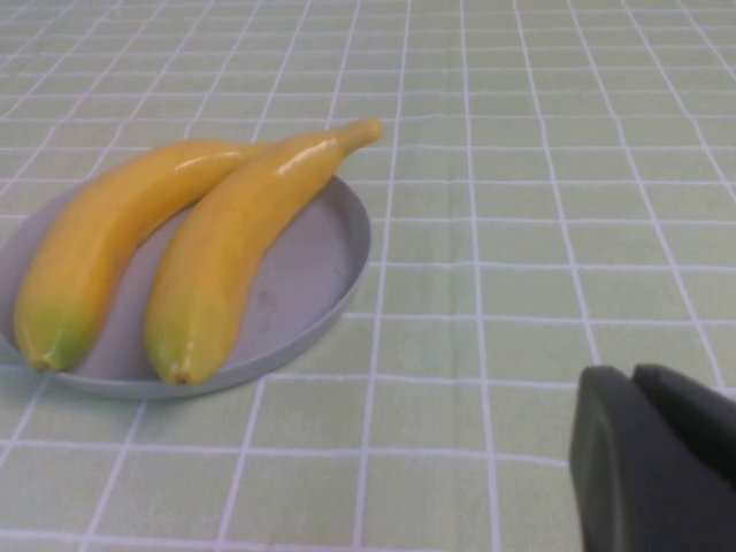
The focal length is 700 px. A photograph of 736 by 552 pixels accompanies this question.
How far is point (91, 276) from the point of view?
32.5cm

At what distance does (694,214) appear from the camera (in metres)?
0.409

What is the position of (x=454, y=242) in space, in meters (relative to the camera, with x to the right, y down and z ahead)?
(0.051, -0.028, 0.398)

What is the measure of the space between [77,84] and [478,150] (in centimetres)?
35.4

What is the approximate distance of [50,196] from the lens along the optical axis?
1.500ft

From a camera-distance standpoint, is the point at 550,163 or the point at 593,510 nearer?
the point at 593,510

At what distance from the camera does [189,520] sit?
264 mm

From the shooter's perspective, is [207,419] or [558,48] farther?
[558,48]

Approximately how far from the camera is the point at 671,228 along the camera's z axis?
0.399 m

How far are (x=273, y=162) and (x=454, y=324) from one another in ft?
0.449

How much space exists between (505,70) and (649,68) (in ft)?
0.378

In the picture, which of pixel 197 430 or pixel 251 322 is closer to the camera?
pixel 197 430

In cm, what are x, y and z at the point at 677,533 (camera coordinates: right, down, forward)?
(3.0, 2.3, 6.8)

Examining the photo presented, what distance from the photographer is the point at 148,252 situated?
39.1 cm

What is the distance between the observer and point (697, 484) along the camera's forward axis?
0.258 ft

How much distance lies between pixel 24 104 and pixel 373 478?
0.467m

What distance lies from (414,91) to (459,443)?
0.354 meters

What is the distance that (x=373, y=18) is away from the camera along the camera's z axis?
69.8 centimetres

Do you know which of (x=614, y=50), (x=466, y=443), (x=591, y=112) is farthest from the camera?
(x=614, y=50)

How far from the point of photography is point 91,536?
0.856ft

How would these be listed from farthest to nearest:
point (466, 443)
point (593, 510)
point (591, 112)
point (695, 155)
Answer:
1. point (591, 112)
2. point (695, 155)
3. point (466, 443)
4. point (593, 510)

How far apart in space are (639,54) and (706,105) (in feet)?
0.339

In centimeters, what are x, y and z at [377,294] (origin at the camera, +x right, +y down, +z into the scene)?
(0.6, 0.2, 36.3)
